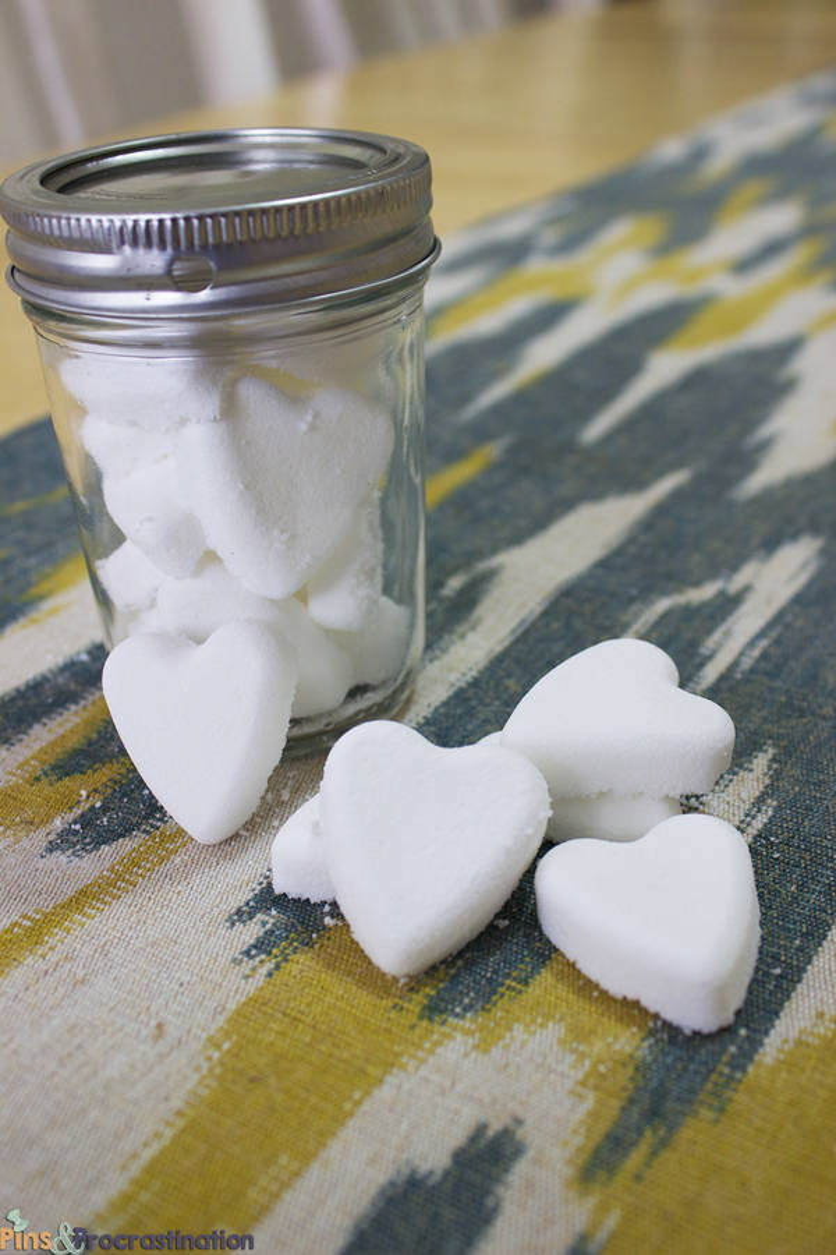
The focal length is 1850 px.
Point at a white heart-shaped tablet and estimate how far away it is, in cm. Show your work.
Position in the image: (425, 838)
Edge pixels: (395, 975), (445, 749)
Apparent size = √((445 − 395)² + (975 − 749)²) = 231 px
Real size ≈ 3.8 cm
Distance from the camera = focal length × real size ÷ apparent size = 1850 × 3.8 ÷ 231 = 30.4 cm
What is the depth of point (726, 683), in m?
0.379
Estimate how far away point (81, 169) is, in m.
0.347
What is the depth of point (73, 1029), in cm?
29.9
